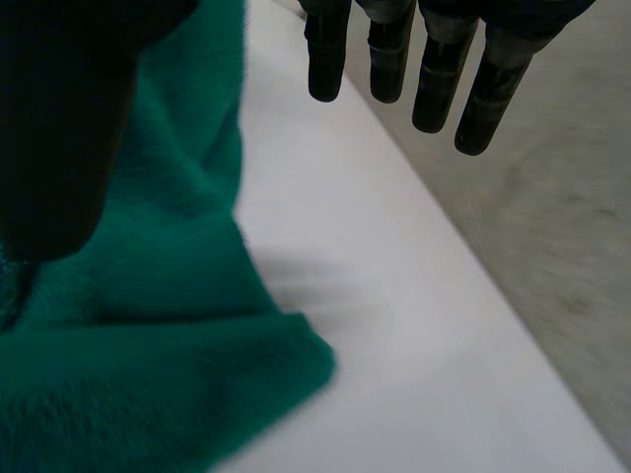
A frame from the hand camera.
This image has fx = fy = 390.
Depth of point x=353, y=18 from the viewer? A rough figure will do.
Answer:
77 cm
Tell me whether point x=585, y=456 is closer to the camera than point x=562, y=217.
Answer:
Yep
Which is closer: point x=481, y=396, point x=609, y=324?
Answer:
Point x=481, y=396
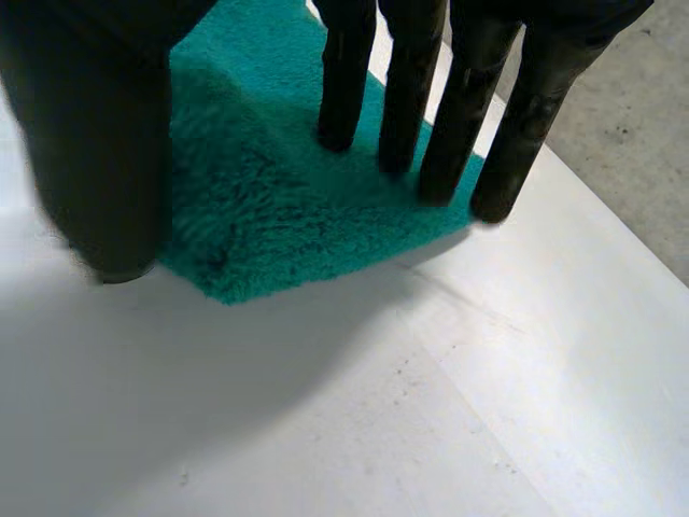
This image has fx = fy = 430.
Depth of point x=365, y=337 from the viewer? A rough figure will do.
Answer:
15 cm
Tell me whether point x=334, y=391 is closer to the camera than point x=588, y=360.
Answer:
Yep
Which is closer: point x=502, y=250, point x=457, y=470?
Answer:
Point x=457, y=470
